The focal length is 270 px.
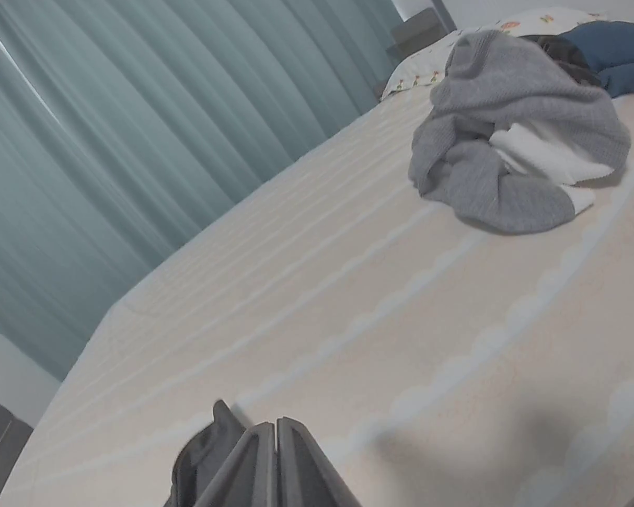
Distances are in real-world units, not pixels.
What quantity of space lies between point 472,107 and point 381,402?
0.275 m

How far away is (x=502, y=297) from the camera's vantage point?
0.527ft

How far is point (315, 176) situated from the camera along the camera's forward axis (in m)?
0.666

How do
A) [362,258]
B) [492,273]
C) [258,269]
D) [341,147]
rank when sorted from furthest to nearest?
1. [341,147]
2. [258,269]
3. [362,258]
4. [492,273]

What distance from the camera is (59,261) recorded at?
1194mm

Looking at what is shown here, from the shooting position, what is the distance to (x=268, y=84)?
1.183m

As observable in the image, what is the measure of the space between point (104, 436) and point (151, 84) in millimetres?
1410

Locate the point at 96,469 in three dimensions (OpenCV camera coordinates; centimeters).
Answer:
(-27.7, 27.9, 20.8)

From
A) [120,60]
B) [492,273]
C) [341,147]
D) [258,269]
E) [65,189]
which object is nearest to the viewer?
[492,273]

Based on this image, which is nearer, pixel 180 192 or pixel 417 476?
pixel 417 476

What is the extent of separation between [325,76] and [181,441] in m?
1.499

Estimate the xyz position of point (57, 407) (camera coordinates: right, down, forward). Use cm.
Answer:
(-73.6, 43.5, 47.6)

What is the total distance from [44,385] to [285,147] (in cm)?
260.1

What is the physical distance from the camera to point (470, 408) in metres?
0.120

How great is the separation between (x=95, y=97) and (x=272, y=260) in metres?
1.382

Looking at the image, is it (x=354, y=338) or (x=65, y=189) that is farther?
(x=65, y=189)

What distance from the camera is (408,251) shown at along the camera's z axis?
9.71 inches

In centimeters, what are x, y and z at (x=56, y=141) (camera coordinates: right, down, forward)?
(-131.1, -63.7, 96.4)

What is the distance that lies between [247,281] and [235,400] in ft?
0.688

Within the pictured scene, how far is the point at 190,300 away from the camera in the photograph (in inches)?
19.17

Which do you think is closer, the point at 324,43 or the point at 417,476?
the point at 417,476

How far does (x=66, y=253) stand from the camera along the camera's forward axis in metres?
1.191

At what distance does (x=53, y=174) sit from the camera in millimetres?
1019
